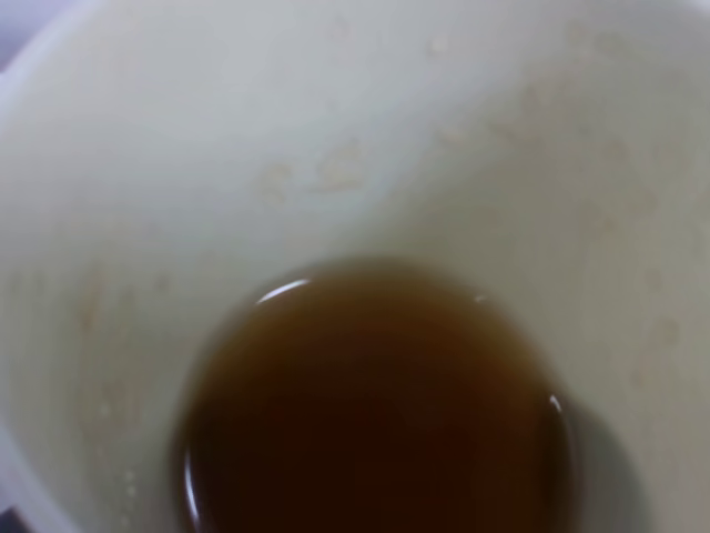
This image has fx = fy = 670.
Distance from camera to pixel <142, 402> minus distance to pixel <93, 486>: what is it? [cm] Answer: 5.4
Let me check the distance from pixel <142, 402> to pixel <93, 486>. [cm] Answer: 5.5
